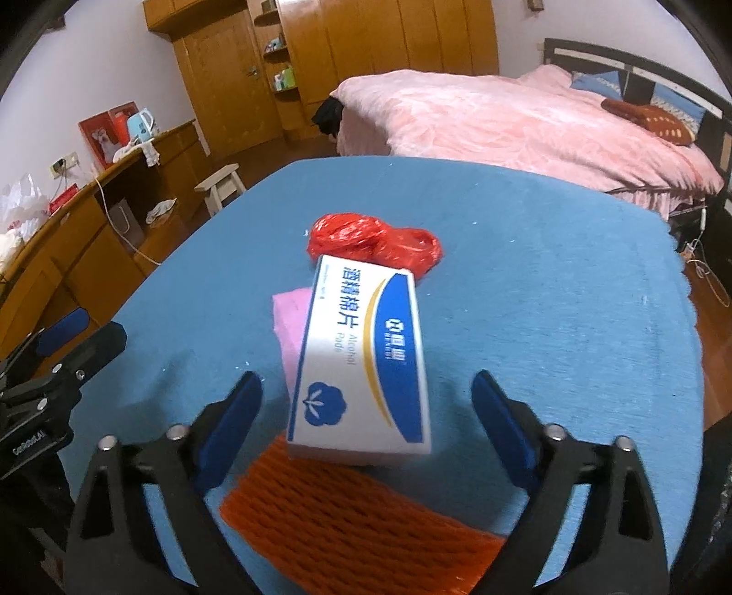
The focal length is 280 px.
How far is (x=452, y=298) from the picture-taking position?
18.1cm

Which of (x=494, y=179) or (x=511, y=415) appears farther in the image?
(x=494, y=179)

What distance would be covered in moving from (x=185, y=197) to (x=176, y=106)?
2.075 metres

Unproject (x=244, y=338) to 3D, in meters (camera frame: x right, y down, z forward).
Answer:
(-0.088, 0.028, 0.187)

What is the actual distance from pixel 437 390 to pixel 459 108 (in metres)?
0.559

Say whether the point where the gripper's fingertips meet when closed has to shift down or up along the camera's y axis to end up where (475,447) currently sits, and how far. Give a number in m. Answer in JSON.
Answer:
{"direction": "down", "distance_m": 0.035}

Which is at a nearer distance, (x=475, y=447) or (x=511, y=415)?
(x=511, y=415)

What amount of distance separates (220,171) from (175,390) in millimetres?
1772

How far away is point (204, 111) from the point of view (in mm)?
2404

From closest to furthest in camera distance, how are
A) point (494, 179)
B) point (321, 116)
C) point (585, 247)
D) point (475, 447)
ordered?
point (475, 447)
point (585, 247)
point (494, 179)
point (321, 116)

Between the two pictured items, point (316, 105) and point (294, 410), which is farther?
point (316, 105)

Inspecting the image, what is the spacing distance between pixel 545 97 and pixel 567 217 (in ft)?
3.580

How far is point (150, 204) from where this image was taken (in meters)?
1.218

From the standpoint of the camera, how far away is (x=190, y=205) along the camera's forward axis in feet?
4.829

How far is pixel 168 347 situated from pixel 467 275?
0.817 ft

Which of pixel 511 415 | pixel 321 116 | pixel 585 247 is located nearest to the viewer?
pixel 511 415

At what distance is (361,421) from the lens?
0.098 m

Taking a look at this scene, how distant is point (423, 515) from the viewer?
0.089 meters

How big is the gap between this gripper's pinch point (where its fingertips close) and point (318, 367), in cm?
3.0

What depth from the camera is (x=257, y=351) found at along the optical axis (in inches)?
7.00

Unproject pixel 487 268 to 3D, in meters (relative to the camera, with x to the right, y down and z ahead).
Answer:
(0.089, -0.024, 0.194)

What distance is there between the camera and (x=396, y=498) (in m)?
0.096

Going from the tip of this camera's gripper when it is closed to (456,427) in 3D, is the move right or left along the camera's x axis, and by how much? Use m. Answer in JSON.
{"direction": "right", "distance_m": 0.044}

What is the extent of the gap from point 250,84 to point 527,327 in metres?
3.635

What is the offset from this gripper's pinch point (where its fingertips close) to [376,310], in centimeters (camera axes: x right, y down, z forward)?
(0.3, -3.2, 0.8)

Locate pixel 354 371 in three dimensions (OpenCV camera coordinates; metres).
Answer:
(-0.005, 0.029, 0.112)

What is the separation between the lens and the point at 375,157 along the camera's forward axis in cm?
38.2
